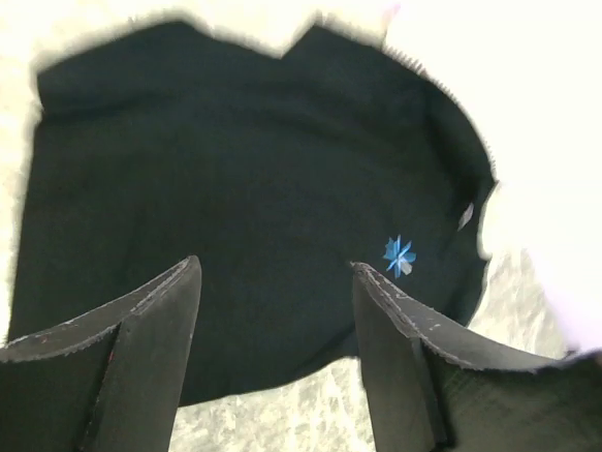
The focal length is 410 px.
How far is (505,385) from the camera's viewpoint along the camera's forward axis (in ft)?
0.149

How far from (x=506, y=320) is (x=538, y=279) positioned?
150 millimetres

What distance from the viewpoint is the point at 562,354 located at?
2.464 ft

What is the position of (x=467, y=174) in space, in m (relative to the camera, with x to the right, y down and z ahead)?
(0.269, -0.084, 0.658)

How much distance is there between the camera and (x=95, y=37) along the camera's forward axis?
440 millimetres

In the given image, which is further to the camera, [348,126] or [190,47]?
[348,126]

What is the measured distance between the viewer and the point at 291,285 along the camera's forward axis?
1.590ft

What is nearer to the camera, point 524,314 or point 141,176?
point 141,176

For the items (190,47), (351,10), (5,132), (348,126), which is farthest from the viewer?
(351,10)

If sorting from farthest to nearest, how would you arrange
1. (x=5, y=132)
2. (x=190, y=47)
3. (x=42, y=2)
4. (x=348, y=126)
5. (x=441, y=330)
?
(x=348, y=126), (x=190, y=47), (x=42, y=2), (x=5, y=132), (x=441, y=330)

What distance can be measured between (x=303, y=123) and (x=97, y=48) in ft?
0.881

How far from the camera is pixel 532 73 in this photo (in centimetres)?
76.2

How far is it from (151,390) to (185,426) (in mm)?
327

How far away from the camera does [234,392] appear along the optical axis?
414 mm

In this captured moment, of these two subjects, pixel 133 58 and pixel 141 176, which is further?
pixel 133 58

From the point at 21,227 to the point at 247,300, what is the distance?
0.229 metres

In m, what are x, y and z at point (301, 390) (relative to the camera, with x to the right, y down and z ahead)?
(0.000, 0.184, 0.454)

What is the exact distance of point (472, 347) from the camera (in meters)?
0.075

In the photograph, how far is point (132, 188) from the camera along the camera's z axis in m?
0.414

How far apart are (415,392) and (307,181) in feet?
1.562

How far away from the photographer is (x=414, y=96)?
0.680 metres

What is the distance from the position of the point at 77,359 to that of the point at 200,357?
0.362 metres

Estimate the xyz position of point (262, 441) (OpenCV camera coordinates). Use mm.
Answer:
(-39, 222, 416)
